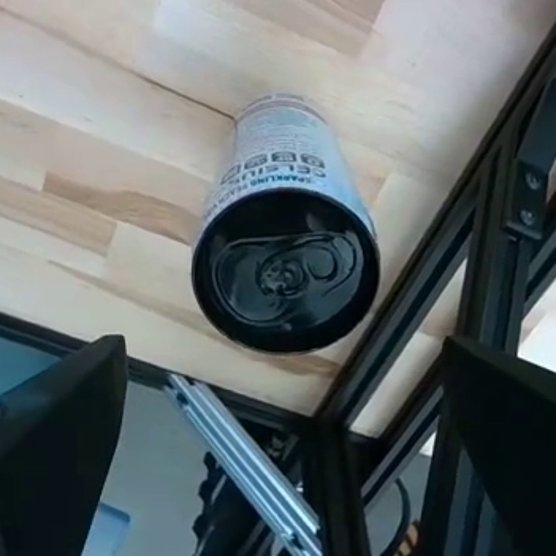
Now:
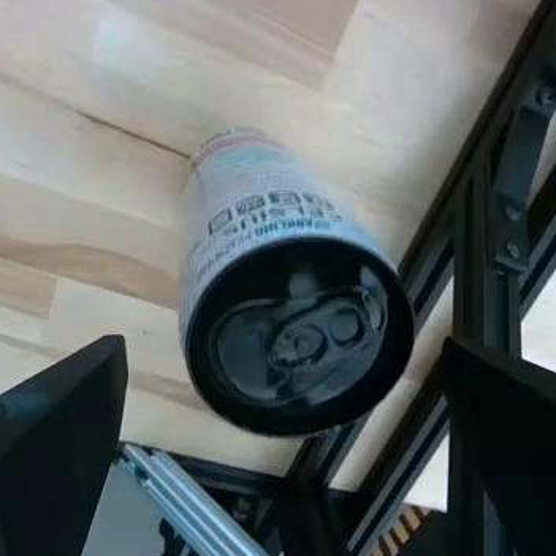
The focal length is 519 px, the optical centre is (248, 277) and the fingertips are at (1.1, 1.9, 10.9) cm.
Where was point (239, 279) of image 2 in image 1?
[233, 220]
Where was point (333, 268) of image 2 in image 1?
[312, 216]
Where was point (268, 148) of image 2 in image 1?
[299, 112]
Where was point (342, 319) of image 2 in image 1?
[320, 259]
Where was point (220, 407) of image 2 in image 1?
[221, 322]
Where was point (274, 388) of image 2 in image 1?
[264, 311]
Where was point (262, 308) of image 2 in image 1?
[253, 245]
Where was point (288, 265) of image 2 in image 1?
[273, 211]
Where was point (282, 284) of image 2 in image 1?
[269, 226]
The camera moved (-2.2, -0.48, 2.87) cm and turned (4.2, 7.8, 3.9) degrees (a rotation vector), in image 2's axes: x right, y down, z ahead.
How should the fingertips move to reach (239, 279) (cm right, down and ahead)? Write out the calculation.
Match in image 1: (233, 220)
Lens distortion: small
Without the rotation = (233, 220) rotated by (-4.2, -7.8, -3.9) degrees = (159, 261)
Disparity in x = 159 − 239 = -80 px
Pixels from centre = 159 − 248 = -89 px
Depth = (focal length × move right − pixels from centre × move ahead) ÷ disparity = (519 × (-2.2) − (-89) × 2.87) ÷ (-80) = (-1141.8 − (-255.43)) ÷ (-80) = -886.37 ÷ (-80) = 11.1 cm
Right of the camera = (x − centre x) × depth ÷ focal length = (239 − 248) × 11.1 ÷ 519 = -0.2 cm
Down from the camera = (y − centre y) × depth ÷ focal length = (279 − 277) × 11.1 ÷ 519 = 0.0 cm
Offset = (right, down, depth) − fingertips = (-0.2, 0.0, 11.1) − (1.1, 1.9, 10.9) = (-1.3, -1.9, 0.2) cm
Would the fingertips close on that exact spot? maybe
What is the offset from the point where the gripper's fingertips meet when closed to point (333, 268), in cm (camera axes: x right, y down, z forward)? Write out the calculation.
Match in image 1: (312, 216)
Lens distortion: small
Without the rotation = (312, 216) rotated by (-4.2, -7.8, -3.9) degrees = (238, 253)
Disparity in x = 238 − 333 = -95 px
Pixels from centre = 238 − 248 = -10 px
Depth = (focal length × move right − pixels from centre × move ahead) ÷ disparity = (519 × (-2.2) − (-10) × 2.87) ÷ (-95) = (-1141.8 − (-28.7)) ÷ (-95) = -1113.1 ÷ (-95) = 11.7 cm
Right of the camera = (x − centre x) × depth ÷ focal length = (333 − 248) × 11.7 ÷ 519 = 1.9 cm
Down from the camera = (y − centre y) × depth ÷ focal length = (268 − 277) × 11.7 ÷ 519 = -0.2 cm
Offset = (right, down, depth) − fingertips = (1.9, -0.2, 11.7) − (1.1, 1.9, 10.9) = (0.8, -2.1, 0.8) cm
Would the fingertips close on that exact spot? maybe
